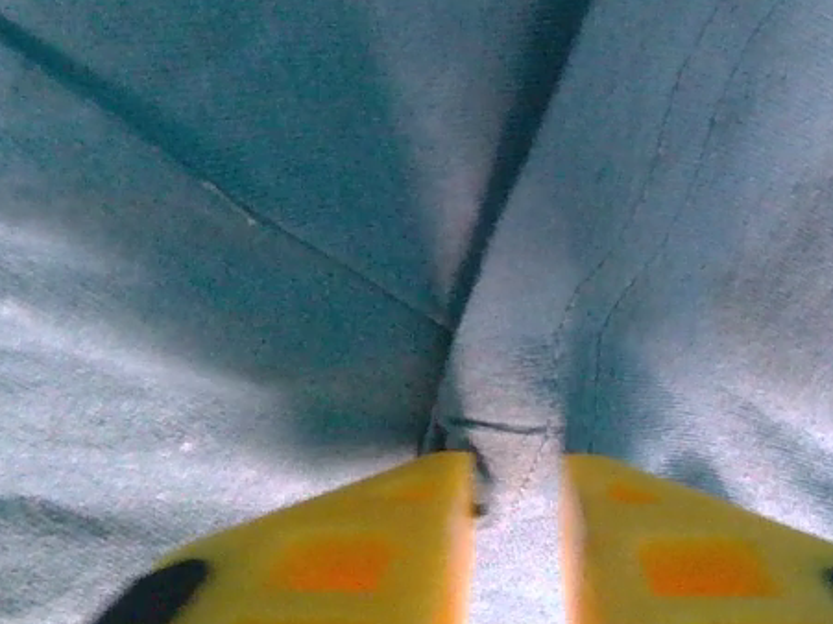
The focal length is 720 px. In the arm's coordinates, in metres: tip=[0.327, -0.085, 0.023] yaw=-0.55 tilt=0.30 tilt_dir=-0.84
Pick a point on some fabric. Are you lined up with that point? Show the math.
Fabric: at (253, 41)
Where the gripper would land: (496, 433)
Offset right in the image ≈ -0.022 m
Offset up in the image ≈ 0.057 m
Image right, in the arm's axes = (cos(yaw), sin(yaw)) = (cos(-0.55), sin(-0.55)) = (0.853, -0.523)
Image up, in the arm's axes = (-sin(yaw), cos(yaw)) = (0.523, 0.853)
Move = offset right × image right + offset up × image up = -0.022 × (0.853, -0.523) + 0.057 × (0.523, 0.853) = (0.011, 0.060) m
Target = tip + move = (0.327, -0.085) + (0.011, 0.060) = (0.338, -0.025) m
Distance to move = √(0.011² + 0.060²) = 0.061 m
Lined up (within 0.02 m)? 0.061 ≥ 0.02, so no
